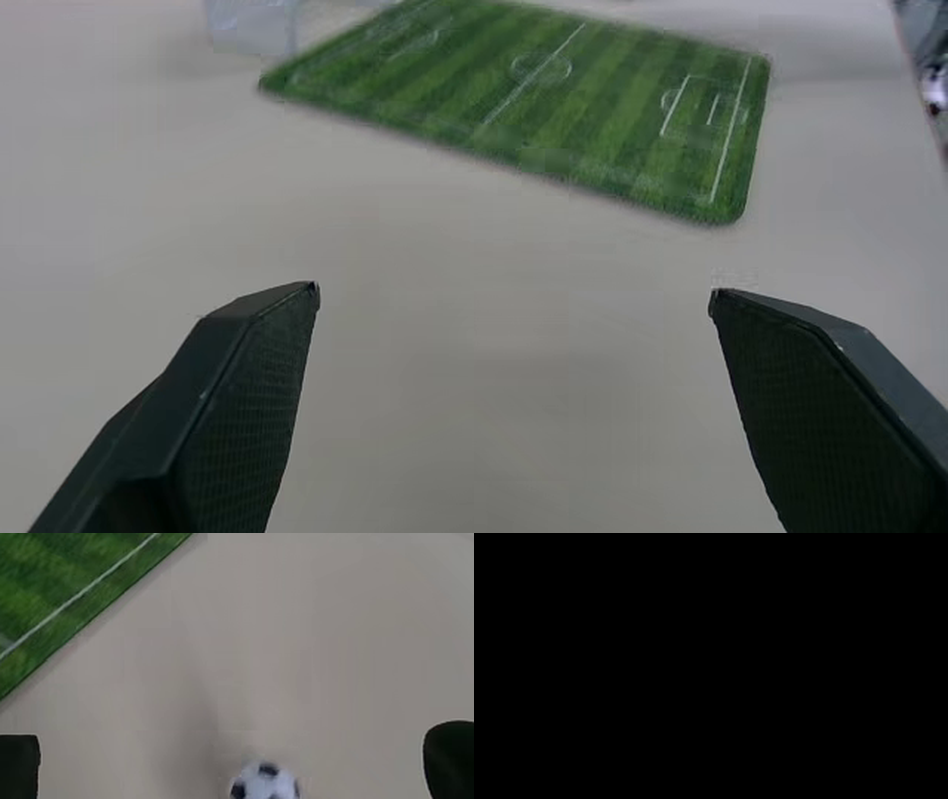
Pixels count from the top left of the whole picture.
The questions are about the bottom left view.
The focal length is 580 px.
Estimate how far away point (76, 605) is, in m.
0.228
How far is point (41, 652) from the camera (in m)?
0.210
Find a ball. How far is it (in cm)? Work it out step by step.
Pixel: (262, 793)
Edge pixels: (230, 797), (300, 797)
Size in the image = 300 - 230 = 70 px
Actual size ≈ 2.2 cm
Distance from the camera = focal length × actual size / size in the image = 580 × 2.2 / 70 = 18.2 cm
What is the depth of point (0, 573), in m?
0.231
